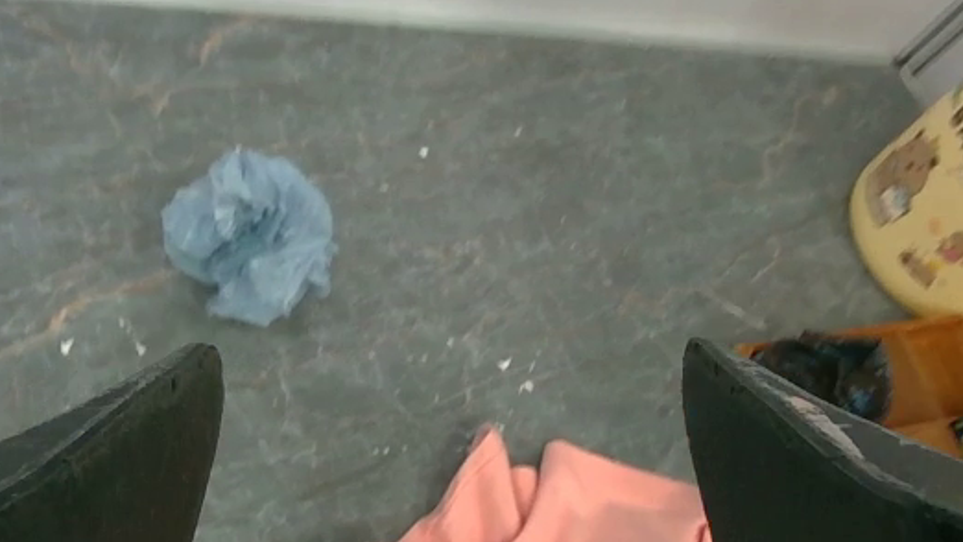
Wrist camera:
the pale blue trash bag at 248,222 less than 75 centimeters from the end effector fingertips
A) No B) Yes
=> B
